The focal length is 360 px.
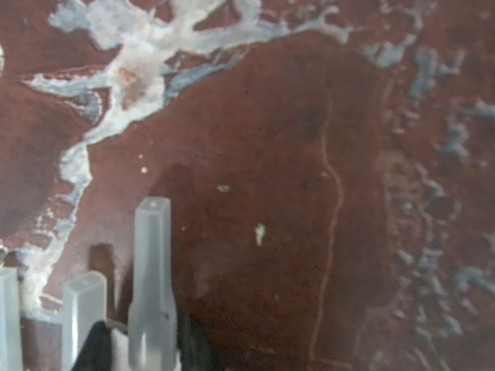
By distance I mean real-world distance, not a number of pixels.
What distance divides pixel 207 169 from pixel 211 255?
0.021m

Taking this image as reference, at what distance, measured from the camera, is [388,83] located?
0.285ft

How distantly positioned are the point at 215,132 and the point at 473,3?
0.056m

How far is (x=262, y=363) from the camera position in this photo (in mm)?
104

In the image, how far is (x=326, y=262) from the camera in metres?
0.097

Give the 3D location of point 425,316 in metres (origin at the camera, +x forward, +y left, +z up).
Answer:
(0.101, -0.038, -0.027)

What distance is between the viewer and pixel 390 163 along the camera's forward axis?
0.091 metres

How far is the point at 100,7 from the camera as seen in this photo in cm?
8.0

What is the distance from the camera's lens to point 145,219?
85 mm

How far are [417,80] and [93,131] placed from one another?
0.075m

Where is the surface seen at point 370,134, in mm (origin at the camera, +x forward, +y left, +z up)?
(89, -25, 11)

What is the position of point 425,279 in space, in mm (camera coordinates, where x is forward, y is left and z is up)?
(98, -37, -18)

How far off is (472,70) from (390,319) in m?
0.054

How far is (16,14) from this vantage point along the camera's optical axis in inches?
3.12

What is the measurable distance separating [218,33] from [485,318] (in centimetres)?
8.3

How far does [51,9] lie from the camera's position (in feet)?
0.260

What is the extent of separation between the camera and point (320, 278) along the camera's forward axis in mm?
98

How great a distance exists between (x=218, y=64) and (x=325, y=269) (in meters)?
0.052
